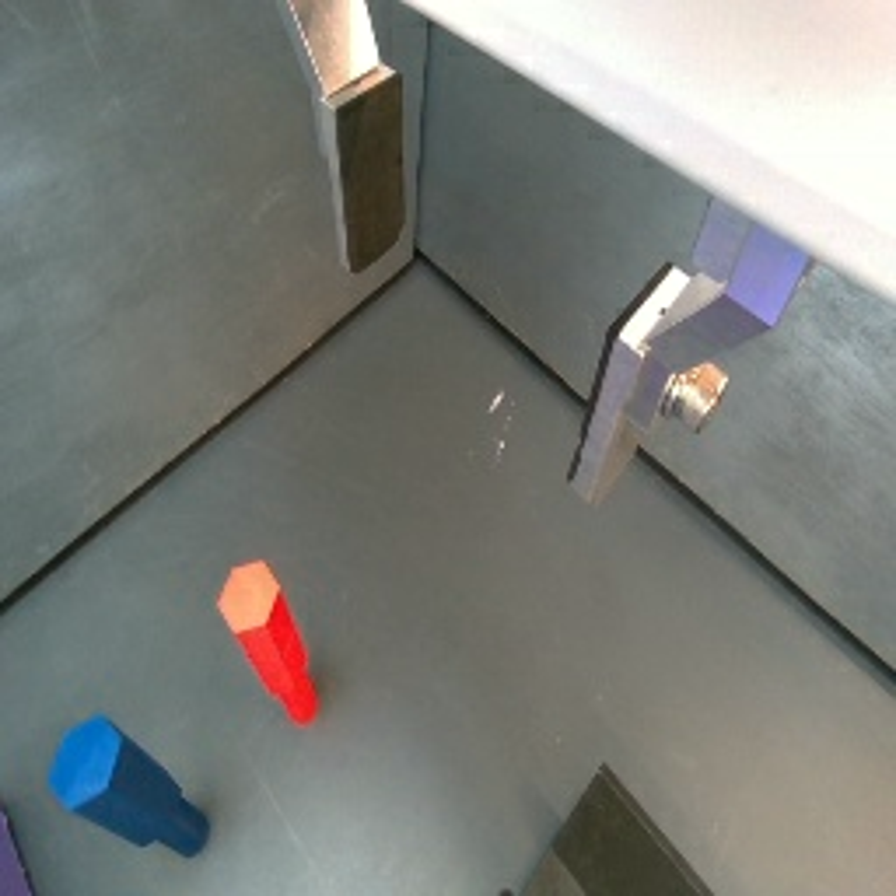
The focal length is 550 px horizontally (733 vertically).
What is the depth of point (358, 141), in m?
0.154
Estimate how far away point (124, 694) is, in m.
0.288
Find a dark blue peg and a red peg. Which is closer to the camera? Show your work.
Dark blue peg: at (99, 775), depth: about 17.6 cm
Red peg: at (253, 603), depth: about 20.3 cm
Comparison: 17.6 < 20.3
Answer: dark blue peg
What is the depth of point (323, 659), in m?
0.296
